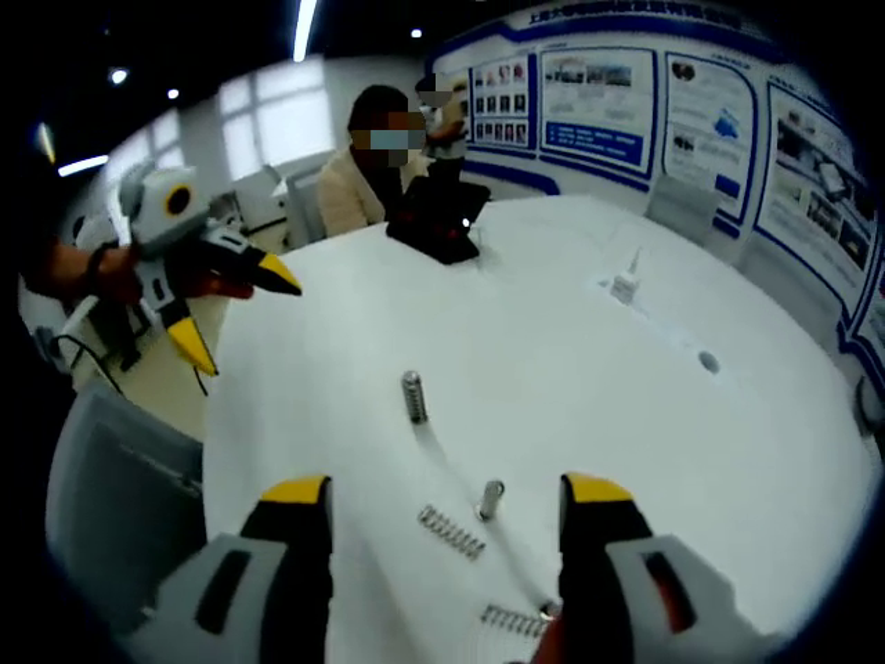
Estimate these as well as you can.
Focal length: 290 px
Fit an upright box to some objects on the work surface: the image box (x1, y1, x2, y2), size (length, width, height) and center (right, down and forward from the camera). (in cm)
metal cylinder: [476, 480, 505, 522], [1.2, 1.2, 5.8], [2.9, 11.1, 16.0] cm
metal cylinder: [401, 371, 427, 423], [1.5, 0.9, 5.6], [-2.2, 5.7, 23.1] cm

